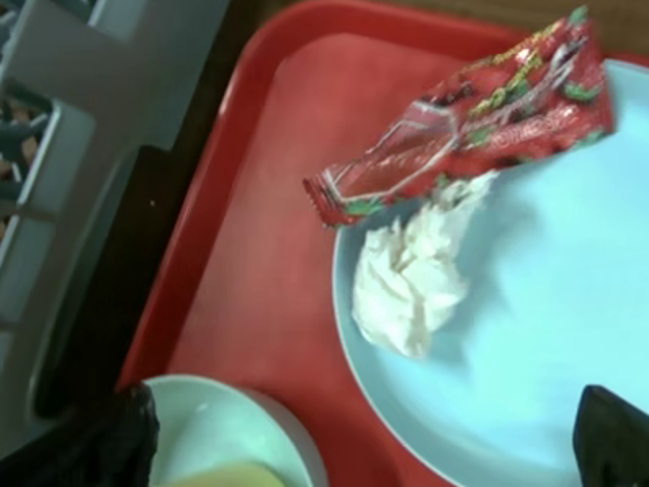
Measured across, the red foil wrapper near (520, 108) comes to 1.6 inches.
The longest measurement of the red foil wrapper near (520, 108) is around 5.2 inches.
The direct distance between the red foil wrapper near (520, 108) and the white plate near (640, 260) works out to 3.2 inches.
